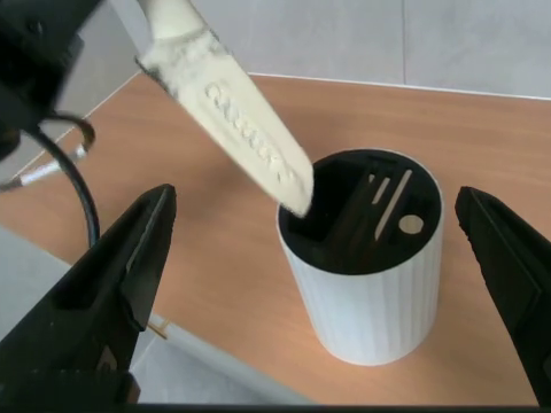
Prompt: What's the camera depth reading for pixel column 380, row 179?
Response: 0.348 m

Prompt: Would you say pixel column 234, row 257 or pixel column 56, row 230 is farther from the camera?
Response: pixel column 56, row 230

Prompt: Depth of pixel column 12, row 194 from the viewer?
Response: 0.945 m

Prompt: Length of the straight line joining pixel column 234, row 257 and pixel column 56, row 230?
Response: 0.428 m

